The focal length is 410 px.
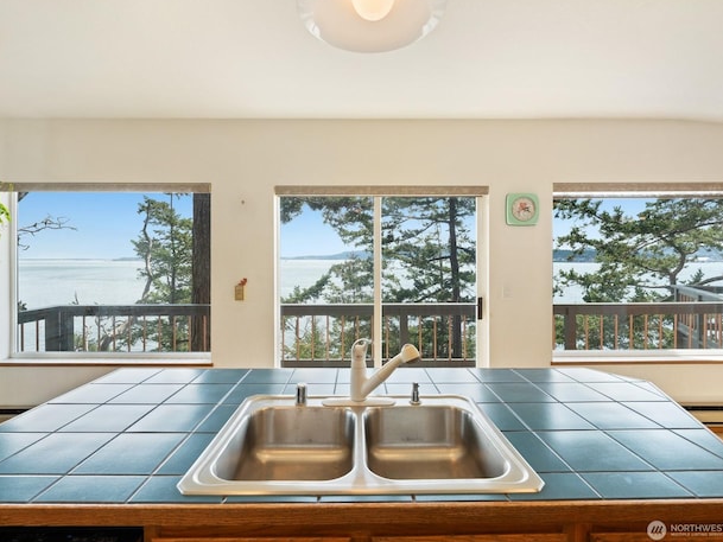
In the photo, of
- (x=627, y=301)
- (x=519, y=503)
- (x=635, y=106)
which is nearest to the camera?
(x=519, y=503)

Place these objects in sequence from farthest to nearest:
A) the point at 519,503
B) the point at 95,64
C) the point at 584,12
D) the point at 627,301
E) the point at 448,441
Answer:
the point at 627,301 → the point at 95,64 → the point at 584,12 → the point at 448,441 → the point at 519,503

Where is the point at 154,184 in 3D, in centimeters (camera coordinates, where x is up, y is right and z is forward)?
(71, -169, 334)

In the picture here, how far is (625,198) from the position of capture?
11.3 feet

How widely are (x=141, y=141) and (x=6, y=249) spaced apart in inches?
58.8

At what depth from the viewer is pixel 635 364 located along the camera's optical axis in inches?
133

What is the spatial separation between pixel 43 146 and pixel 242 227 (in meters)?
1.72

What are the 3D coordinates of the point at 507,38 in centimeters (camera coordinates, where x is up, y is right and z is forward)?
(128, 80, 223)

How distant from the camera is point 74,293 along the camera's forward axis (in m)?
3.52

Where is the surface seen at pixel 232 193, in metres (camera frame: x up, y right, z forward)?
(0.63, -1.06, 3.33)

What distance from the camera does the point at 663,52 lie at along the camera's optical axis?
7.66 ft

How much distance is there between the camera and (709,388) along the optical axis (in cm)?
334

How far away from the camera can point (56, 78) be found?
8.74ft

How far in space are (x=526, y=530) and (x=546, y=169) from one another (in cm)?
305

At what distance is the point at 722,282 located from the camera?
3541 mm

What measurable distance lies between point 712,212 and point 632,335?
1246 millimetres

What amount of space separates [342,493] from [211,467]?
329 mm

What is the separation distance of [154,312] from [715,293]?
4.85 metres

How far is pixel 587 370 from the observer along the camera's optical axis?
73.1 inches

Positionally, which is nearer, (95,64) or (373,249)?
(95,64)

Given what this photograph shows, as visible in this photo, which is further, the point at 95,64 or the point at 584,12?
the point at 95,64

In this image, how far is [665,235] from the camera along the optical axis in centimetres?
352

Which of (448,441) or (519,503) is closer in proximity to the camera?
(519,503)
